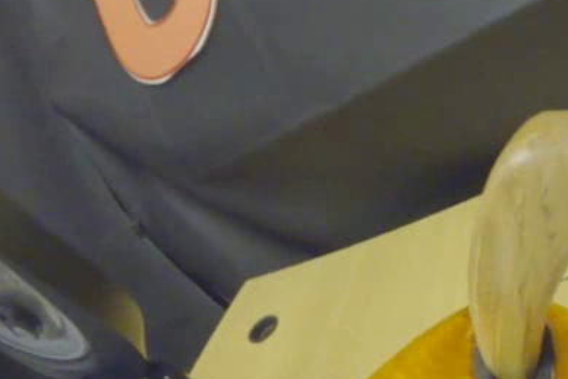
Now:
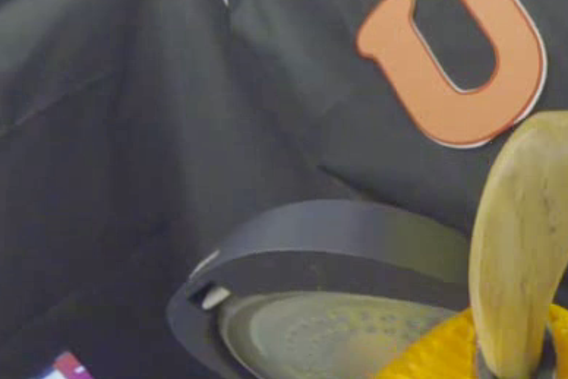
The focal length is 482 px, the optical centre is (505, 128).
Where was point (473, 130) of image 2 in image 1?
[159, 64]
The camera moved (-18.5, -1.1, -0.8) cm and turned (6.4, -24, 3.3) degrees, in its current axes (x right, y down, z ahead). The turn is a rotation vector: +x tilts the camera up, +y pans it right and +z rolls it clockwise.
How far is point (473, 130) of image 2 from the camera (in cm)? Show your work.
Match in image 1: (159, 64)
Lens distortion: too large to triangulate
Depth ≈ 73.9 cm
